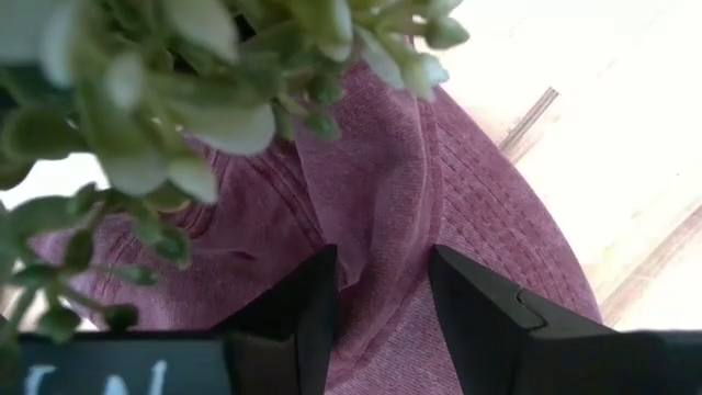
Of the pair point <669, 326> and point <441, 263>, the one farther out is point <669, 326>.
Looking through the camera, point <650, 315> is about 5.4 in away.
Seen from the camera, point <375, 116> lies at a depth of 4.6 in.
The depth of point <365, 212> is 4.9 in.
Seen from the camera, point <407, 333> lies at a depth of 5.2 in.
